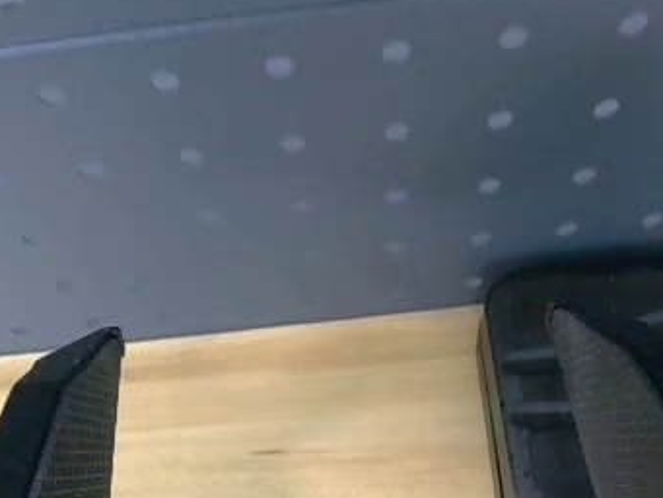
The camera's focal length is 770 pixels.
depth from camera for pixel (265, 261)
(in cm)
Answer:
26.8cm
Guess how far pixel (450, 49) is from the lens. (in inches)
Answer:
7.9in
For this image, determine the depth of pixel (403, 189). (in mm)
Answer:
244mm
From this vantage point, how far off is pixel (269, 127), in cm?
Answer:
21.6cm
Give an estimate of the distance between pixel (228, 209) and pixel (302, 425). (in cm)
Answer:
7.8cm
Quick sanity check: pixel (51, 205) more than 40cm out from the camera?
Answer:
No
